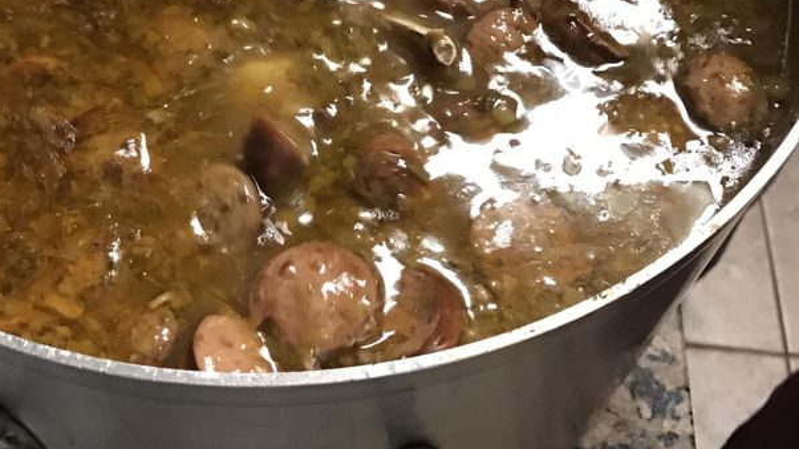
the sliced sausage located at (316, 299) distance to camera = 0.48 meters
lens-to-pixel (186, 284) distance = 0.49 meters
pixel (489, 278) depth estimate = 0.49 meters
